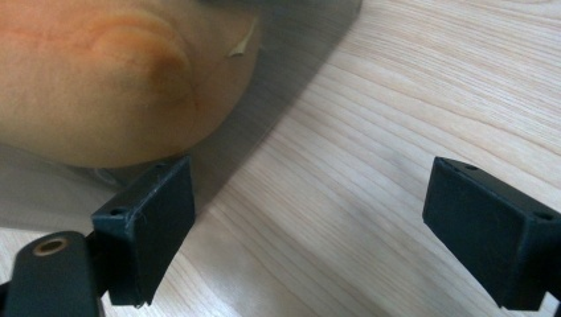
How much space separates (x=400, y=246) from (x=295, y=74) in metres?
0.11

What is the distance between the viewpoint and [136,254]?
64mm

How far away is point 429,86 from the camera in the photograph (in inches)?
5.90

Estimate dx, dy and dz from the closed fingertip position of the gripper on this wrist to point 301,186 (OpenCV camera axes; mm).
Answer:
(1, 7, 24)

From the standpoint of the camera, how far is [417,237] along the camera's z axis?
0.388 ft

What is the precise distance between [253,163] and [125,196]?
0.08m

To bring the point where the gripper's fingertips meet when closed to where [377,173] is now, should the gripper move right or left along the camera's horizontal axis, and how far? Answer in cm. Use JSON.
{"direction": "right", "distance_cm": 3.6}

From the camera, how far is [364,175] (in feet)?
0.44

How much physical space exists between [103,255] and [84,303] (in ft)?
0.06

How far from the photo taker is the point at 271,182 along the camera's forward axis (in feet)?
0.46

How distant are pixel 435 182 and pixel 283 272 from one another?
0.07 m

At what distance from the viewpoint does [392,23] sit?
0.572ft

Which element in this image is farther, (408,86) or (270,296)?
(408,86)

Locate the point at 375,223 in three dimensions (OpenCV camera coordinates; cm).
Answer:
(4.1, 2.8, 12.3)

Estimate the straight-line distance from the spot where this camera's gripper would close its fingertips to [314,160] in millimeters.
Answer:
31

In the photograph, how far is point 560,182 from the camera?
119 millimetres

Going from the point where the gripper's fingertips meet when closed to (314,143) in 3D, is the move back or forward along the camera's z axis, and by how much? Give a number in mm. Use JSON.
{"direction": "forward", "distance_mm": 33}

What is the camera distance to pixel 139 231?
65 millimetres

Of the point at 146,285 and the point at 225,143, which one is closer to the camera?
the point at 146,285

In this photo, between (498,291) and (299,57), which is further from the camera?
(299,57)

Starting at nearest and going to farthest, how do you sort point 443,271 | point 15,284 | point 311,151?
1. point 15,284
2. point 443,271
3. point 311,151

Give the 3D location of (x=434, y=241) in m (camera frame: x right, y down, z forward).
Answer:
(0.063, 0.034, 0.117)

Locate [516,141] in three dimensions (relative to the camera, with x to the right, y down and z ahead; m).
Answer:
(0.107, -0.007, 0.129)

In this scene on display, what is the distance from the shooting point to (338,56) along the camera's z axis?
0.17 meters

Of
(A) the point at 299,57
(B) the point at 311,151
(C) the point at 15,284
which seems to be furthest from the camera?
(A) the point at 299,57

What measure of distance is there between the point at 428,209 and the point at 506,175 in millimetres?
58

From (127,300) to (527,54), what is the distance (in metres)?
0.20
